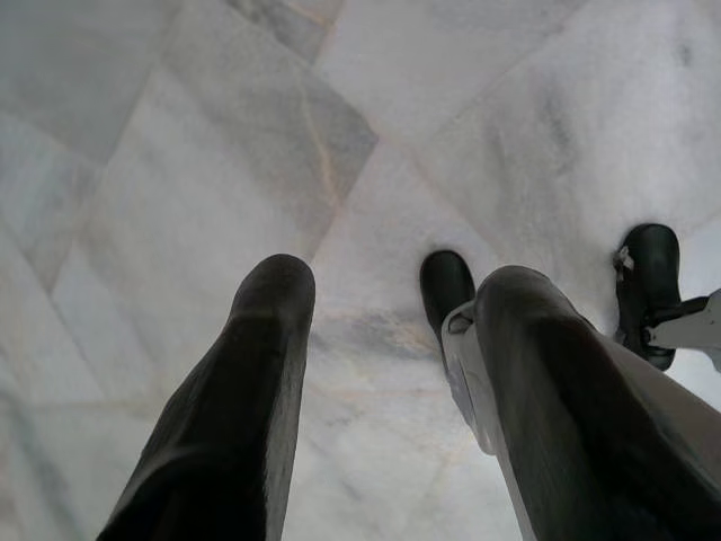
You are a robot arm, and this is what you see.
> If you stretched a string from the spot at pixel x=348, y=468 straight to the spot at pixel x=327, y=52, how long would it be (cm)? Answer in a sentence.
From the spot at pixel x=348, y=468 to the spot at pixel x=327, y=52 it is 58.0 cm.
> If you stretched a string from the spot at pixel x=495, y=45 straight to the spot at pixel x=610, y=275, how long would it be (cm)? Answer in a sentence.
From the spot at pixel x=495, y=45 to the spot at pixel x=610, y=275 it is 33.3 cm.
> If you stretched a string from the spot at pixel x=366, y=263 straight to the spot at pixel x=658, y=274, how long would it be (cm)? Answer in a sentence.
From the spot at pixel x=366, y=263 to the spot at pixel x=658, y=274 it is 36.2 cm.
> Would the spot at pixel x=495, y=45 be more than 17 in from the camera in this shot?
yes
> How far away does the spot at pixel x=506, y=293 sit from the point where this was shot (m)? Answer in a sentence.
Seen from the camera, the spot at pixel x=506, y=293 lies at a depth of 0.092 m.
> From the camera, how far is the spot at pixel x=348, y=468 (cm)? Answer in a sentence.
In this image, the depth of the spot at pixel x=348, y=468 is roughly 67.4 cm.
